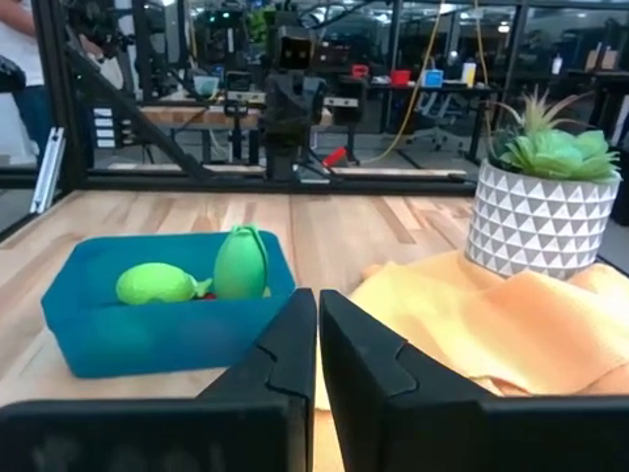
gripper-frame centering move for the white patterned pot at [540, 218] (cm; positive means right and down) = 24, 8
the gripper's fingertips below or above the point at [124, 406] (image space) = above
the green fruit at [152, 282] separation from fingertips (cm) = 28
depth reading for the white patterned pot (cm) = 42
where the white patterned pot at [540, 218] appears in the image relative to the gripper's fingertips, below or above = above
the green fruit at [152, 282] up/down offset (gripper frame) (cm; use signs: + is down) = 11
